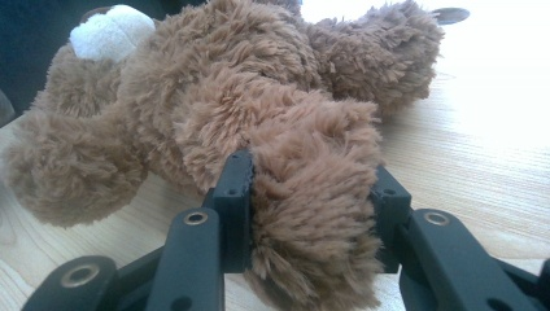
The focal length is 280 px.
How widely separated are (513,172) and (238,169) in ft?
0.57

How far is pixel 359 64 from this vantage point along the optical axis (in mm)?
171

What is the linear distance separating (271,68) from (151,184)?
16.7cm

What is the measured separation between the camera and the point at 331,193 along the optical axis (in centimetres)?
7.8

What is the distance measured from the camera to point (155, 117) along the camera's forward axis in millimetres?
135

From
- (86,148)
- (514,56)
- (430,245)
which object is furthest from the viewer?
(514,56)

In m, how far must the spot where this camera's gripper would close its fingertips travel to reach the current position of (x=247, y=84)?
0.04

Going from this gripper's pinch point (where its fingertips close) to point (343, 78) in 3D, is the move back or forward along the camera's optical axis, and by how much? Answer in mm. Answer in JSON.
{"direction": "forward", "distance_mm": 65}

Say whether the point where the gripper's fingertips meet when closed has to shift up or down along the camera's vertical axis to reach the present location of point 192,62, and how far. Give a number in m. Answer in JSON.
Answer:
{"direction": "up", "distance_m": 0.052}

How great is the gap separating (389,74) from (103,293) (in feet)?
0.58

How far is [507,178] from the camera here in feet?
0.54

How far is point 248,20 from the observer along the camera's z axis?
5.36 inches

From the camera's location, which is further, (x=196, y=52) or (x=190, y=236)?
(x=196, y=52)

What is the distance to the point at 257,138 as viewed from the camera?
0.310 feet

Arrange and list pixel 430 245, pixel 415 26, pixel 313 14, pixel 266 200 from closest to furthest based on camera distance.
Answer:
pixel 430 245 < pixel 266 200 < pixel 415 26 < pixel 313 14

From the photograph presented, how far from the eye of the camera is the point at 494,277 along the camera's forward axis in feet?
0.17

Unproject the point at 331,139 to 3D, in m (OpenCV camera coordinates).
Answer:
(0.018, -0.005, 0.088)

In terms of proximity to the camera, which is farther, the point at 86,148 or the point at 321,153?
the point at 86,148

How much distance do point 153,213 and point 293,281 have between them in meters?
0.17

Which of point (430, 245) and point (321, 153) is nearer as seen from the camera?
point (430, 245)

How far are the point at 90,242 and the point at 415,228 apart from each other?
23.0 centimetres

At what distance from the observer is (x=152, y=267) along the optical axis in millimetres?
62

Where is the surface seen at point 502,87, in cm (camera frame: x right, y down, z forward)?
(17.9, -5.4, 21.8)

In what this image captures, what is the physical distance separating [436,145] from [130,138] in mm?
193

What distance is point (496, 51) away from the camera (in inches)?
9.96

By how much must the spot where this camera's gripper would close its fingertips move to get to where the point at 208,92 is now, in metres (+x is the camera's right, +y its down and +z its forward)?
(-0.036, -0.035, 0.005)

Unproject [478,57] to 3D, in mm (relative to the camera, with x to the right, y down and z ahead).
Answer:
(185, -89, 252)
